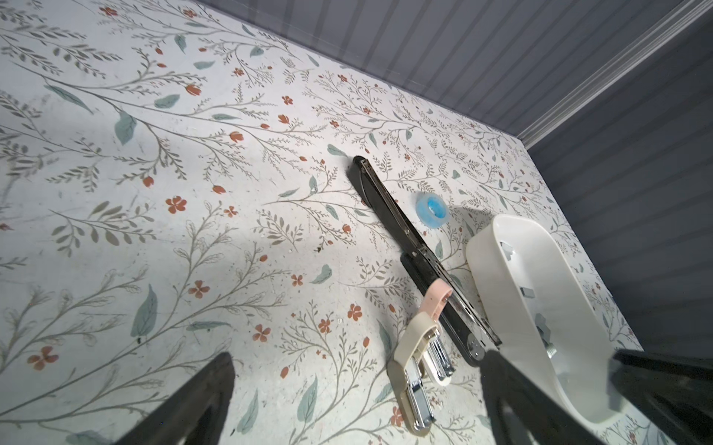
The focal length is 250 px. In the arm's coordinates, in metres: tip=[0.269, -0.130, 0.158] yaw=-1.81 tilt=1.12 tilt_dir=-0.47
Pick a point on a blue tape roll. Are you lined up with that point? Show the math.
Blue tape roll: at (432, 209)
Going straight down, the gripper lands at: (276, 388)
Error right in the picture ≈ 0.205 m
Error up in the picture ≈ 0.232 m
Picture right, in the arm's axes = (cos(yaw), sin(yaw)) = (cos(-1.81), sin(-1.81)) = (-0.237, -0.972)
Picture up, in the arm's axes = (-sin(yaw), cos(yaw)) = (0.972, -0.237)
Move = error right · picture right + error up · picture up = 0.205 · (-0.237, -0.972) + 0.232 · (0.972, -0.237) = (0.177, -0.254) m
Target = tip + move = (0.269, -0.130) + (0.177, -0.254) = (0.446, -0.384) m
Distance to move = √(0.177² + (-0.254)²) = 0.310 m
Lined up (within 0.02 m)? 0.310 ≥ 0.02, so no
